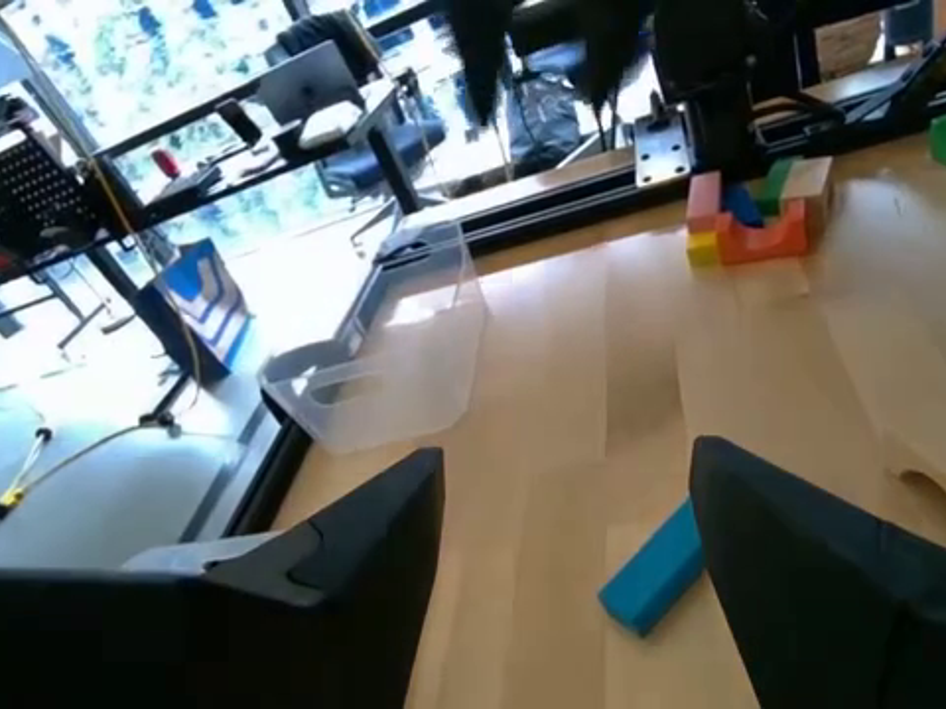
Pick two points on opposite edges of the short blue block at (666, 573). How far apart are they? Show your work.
Physical size ≈ 2.6 cm
Opposite edges: (641, 550), (684, 590)
Apparent size = √((684 - 641)² + (590 - 550)²) = 59 px
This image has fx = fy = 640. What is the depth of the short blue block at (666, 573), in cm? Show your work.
Depth = focal length × physical size / apparent size = 640 × 2.6 / 59 = 28.2 cm
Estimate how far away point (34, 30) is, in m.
3.102
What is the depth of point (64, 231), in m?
2.049
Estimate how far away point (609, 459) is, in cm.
37.9
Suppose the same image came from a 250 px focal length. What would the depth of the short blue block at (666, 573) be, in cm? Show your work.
Depth = focal length × physical size / apparent size = 250 × 2.6 / 59 = 11.0 cm
